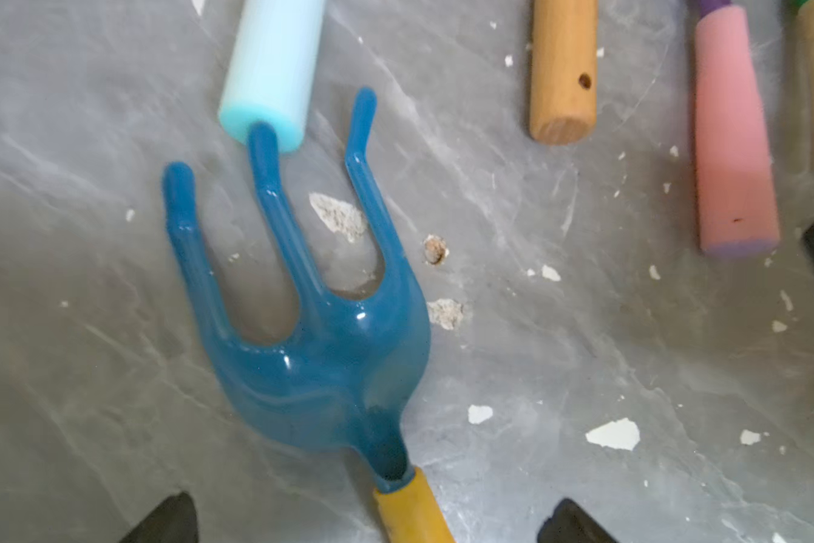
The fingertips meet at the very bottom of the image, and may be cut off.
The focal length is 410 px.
In the left-right direction, the pink handle seen at x=732, y=156 is displaced from the claw by 15.7 cm to the right.
The gripper's remaining advance to be level with the pink handle seen at x=732, y=156 is 11.5 cm.
In this camera frame, the fingers aim at the pink handle seen at x=732, y=156 once they move up.
